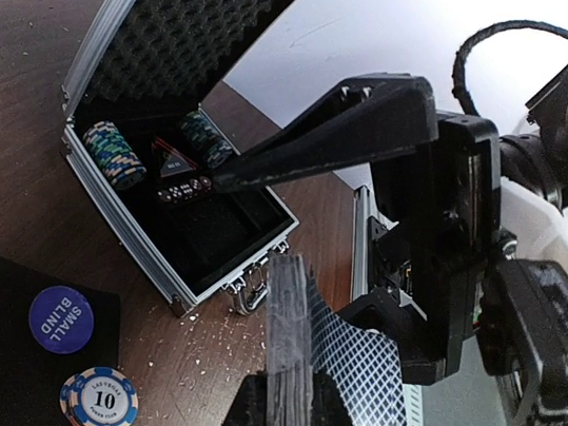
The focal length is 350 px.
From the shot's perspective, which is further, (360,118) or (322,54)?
(322,54)

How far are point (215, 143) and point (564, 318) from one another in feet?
1.283

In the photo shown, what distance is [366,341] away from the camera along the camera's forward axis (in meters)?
0.126

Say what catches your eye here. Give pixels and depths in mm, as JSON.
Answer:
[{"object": "striped chip", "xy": [98, 401], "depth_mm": 160}, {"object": "purple disc", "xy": [61, 318], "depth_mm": 200}, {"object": "silver case", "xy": [117, 209], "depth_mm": 275}]

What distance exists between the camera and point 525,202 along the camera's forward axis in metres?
0.113

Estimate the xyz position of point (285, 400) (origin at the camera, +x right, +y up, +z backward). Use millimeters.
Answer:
(0, -44, -76)

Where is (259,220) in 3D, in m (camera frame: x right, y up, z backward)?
(-0.029, -0.009, -0.418)

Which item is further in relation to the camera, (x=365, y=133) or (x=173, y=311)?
(x=173, y=311)

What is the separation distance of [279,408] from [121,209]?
24.5cm

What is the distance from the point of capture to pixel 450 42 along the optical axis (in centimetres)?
56.8

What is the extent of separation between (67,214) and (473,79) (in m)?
0.697

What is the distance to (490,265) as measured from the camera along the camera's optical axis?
127 mm

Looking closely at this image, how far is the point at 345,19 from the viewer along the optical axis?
59.5cm

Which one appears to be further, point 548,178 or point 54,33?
point 54,33

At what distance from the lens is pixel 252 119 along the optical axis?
619 millimetres

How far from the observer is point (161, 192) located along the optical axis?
0.333m

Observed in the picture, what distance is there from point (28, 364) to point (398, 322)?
0.733 feet

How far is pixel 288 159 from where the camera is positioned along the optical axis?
0.386ft
